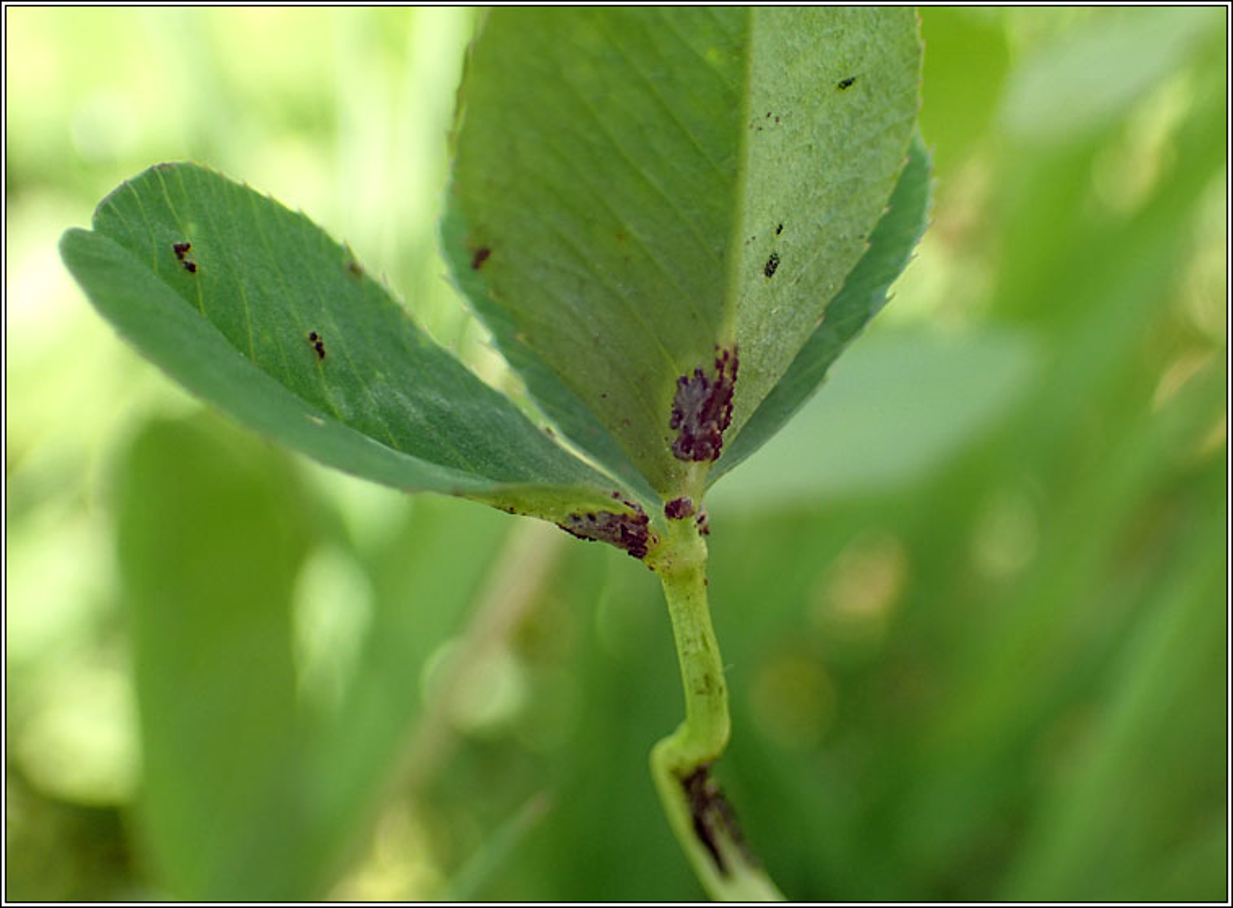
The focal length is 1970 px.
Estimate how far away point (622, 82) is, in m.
0.046
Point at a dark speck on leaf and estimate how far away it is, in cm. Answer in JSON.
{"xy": [703, 409], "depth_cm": 5.0}
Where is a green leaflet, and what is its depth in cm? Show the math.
Position in the image: (309, 345)
Opposite edges: (95, 213), (622, 511)
Apparent span = √((622 - 95)² + (511 - 213)²) = 605 px
Real span ≈ 1.5 cm
Distance = focal length · real span / apparent span = 1970 · 1.5 / 605 = 4.9 cm
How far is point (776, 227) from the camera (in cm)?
4.8
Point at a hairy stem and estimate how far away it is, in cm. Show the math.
Position in the image: (701, 731)
Opposite edges: (675, 523), (724, 900)
Apparent span = √((724 - 675)² + (900 - 523)²) = 380 px
Real span ≈ 1.0 cm
Distance = focal length · real span / apparent span = 1970 · 1.0 / 380 = 5.2 cm
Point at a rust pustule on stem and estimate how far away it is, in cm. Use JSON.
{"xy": [713, 816], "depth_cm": 5.7}
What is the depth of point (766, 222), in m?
0.048
